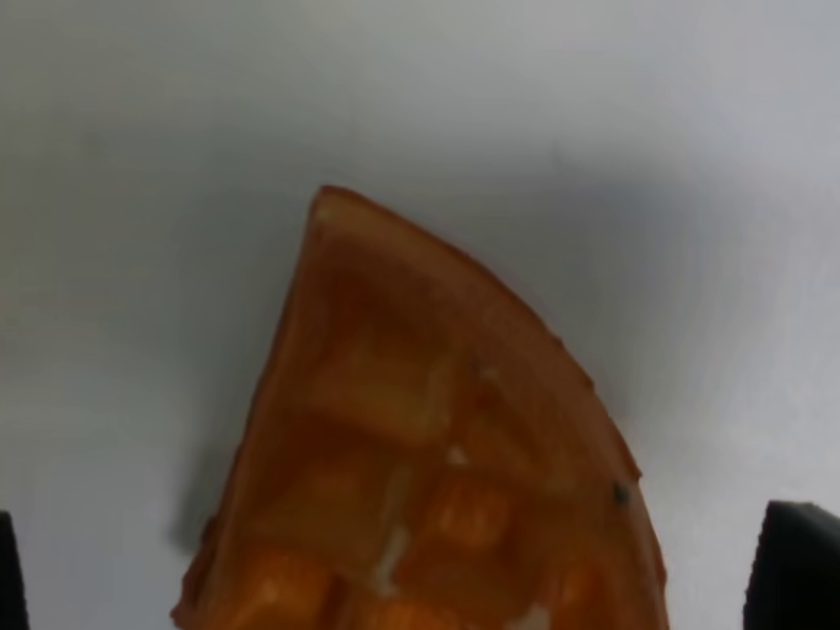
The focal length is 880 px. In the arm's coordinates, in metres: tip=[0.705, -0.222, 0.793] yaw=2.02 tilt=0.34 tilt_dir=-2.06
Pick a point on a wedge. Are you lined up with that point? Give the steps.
Wedge: pixel (435, 507)
Where the gripper would land: (407, 545)
Offset right in the picture ≈ 0.004 m
Offset up in the picture ≈ 0.006 m
Picture right, in the arm's axes = (cos(yaw), sin(yaw)) = (cos(2.02), sin(2.02)) = (-0.434, 0.901)
Picture up, in the arm's axes = (-sin(yaw), cos(yaw)) = (-0.901, -0.434)
Move = offset right × picture right + offset up × picture up = 0.004 × (-0.434, 0.901) + 0.006 × (-0.901, -0.434) = (-0.007, 0.001) m
Goal = tip + move = (0.705, -0.222) + (-0.007, 0.001) = (0.698, -0.221) m
Length of the move = √((-0.007)² + 0.001²) = 0.007 m
Lined up (within 0.02 m)? 0.007 < 0.02, so yes
